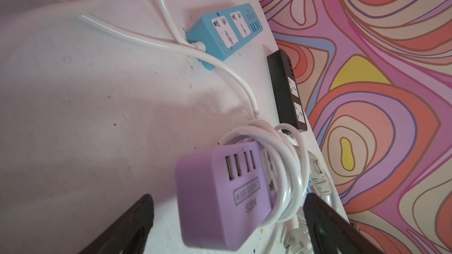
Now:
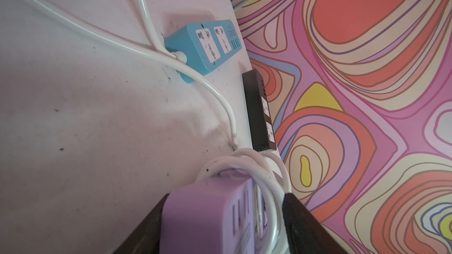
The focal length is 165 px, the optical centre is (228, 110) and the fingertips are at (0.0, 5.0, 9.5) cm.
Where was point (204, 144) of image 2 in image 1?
[227, 122]
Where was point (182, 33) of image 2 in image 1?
[199, 24]
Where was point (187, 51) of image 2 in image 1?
[205, 40]
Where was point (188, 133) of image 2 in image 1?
[212, 113]
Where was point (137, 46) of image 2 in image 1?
[162, 42]
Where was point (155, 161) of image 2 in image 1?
[184, 136]
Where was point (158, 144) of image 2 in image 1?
[185, 122]
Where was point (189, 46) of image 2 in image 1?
[206, 35]
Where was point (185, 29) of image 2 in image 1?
[201, 20]
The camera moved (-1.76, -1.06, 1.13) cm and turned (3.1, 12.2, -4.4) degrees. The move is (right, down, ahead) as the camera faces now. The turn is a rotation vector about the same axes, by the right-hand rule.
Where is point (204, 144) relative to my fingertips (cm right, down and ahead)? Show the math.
Same point in image 1: (227, 122)
Lens distortion: small
Corrected for the turn = (227, 122) rotated by (-3.1, -12.2, 4.4) degrees = (190, 130)
Disparity in x = 190 − 204 = -14 px
Pixels from centre = 190 − 228 = -38 px
Depth = (focal length × move right − pixels from centre × move ahead) ÷ disparity = (165 × (-1.76) − (-38) × 1.13) ÷ (-14) = (-290.4 − (-42.94)) ÷ (-14) = -247.46 ÷ (-14) = 17.7 cm
Right of the camera ≈ -2.5 cm
Down from the camera ≈ 3.4 cm
From the fingertips = (right, down, depth) − fingertips = (-2.5, 3.4, 17.7) − (0.0, 5.0, 9.5) = (-2.5, -1.6, 8.2) cm
Between the fingers? no
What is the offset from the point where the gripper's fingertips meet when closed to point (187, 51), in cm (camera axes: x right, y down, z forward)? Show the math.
Same point in image 1: (205, 40)
Lens distortion: small
Corrected for the turn = (205, 40) rotated by (-3.1, -12.2, 4.4) degrees = (174, 44)
Disparity in x = 174 − 187 = -13 px
Pixels from centre = 174 − 228 = -54 px
Depth = (focal length × move right − pixels from centre × move ahead) ÷ disparity = (165 × (-1.76) − (-54) × 1.13) ÷ (-13) = (-290.4 − (-61.02)) ÷ (-13) = -229.38 ÷ (-13) = 17.6 cm
Right of the camera ≈ -4.4 cm
Down from the camera ≈ -5.9 cm
From the fingertips = (right, down, depth) − fingertips = (-4.4, -5.9, 17.6) − (0.0, 5.0, 9.5) = (-4.4, -10.9, 8.1) cm
Between the fingers? no
